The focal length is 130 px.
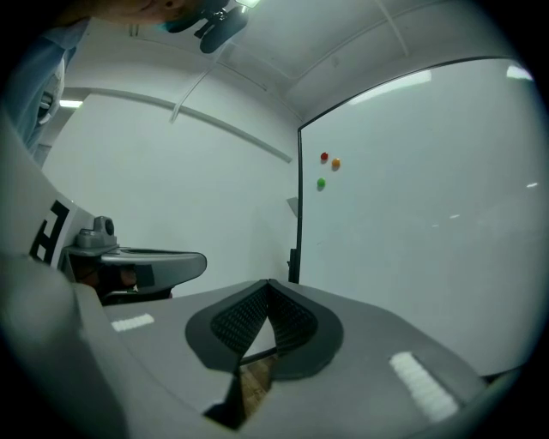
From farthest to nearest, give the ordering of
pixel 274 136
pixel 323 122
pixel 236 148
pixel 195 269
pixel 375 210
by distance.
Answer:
pixel 274 136 > pixel 236 148 > pixel 323 122 > pixel 375 210 > pixel 195 269

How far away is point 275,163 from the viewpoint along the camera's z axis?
1.24 meters

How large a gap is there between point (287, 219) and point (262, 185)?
387 millimetres

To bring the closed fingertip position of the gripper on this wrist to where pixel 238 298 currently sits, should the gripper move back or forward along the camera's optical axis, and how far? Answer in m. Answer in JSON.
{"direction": "back", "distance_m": 0.037}

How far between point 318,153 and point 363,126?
0.582 feet

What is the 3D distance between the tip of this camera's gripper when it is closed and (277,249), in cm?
101.6

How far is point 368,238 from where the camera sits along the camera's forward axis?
271mm

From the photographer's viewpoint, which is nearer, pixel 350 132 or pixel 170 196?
pixel 350 132

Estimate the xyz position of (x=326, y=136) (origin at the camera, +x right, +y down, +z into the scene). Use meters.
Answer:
(0.192, -0.303, 0.416)

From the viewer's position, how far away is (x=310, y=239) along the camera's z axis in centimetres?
40.3

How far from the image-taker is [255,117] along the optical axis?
43.32 inches

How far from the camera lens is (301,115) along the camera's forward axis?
4.987 feet

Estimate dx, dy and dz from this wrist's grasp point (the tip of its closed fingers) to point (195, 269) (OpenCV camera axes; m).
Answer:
(-0.075, 0.000, 0.011)

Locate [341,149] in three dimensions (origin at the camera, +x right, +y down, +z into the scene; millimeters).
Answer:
(217, -222, 362)

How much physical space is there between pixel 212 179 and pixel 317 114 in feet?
4.94

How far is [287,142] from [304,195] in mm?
1149

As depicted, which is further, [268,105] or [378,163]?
[268,105]

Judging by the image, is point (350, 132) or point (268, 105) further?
point (268, 105)

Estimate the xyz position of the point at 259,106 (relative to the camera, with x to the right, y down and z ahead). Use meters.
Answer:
(-0.162, -1.217, 1.150)

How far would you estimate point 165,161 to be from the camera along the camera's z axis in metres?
0.67

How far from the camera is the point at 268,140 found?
3.797ft

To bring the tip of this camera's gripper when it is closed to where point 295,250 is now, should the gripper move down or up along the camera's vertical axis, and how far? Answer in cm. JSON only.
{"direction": "down", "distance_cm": 5.8}

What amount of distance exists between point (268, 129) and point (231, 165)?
609 millimetres

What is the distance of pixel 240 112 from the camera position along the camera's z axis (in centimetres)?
101.1

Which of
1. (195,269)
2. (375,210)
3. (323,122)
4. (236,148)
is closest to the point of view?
(195,269)

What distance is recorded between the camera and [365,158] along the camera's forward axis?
0.30 meters
